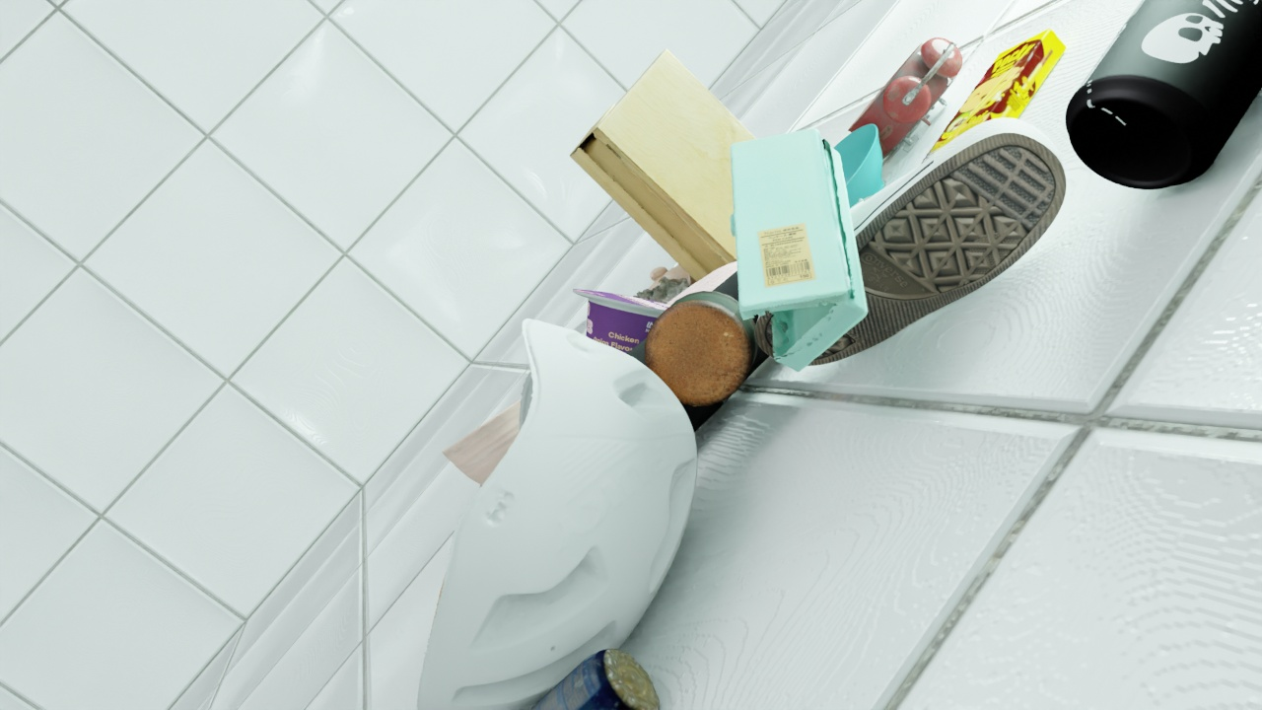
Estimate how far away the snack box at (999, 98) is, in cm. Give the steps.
Edges: (932, 151), (1054, 32)
Physical size across the view ≈ 14.8 cm
Size in the image = sqrt((1054 - 932)^2 + (151 - 32)^2) = 170 px
Focal length ≈ 900 px
Depth = focal length * physical size / size in the image = 900 * 14.8 / 170 = 78.4 cm
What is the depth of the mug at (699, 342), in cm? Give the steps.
Edges: (699, 291), (699, 407)
Physical size across the view ≈ 9.1 cm
Size in the image = 407 - 291 = 116 px
Depth = focal length * physical size / size in the image = 900 * 9.1 / 116 = 70.6 cm
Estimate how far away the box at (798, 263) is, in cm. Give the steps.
Edges: (774, 136), (811, 363)
Physical size across the view ≈ 15.4 cm
Size in the image = sqrt((811 - 774)^2 + (363 - 136)^2) = 230 px
Depth = focal length * physical size / size in the image = 900 * 15.4 / 230 = 60.3 cm
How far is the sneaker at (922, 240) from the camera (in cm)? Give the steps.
Edges: (810, 363), (1065, 191)
Physical size across the view ≈ 22.0 cm
Size in the image = sqrt((1065 - 810)^2 + (363 - 191)^2) = 308 px
Depth = focal length * physical size / size in the image = 900 * 22.0 / 308 = 64.3 cm
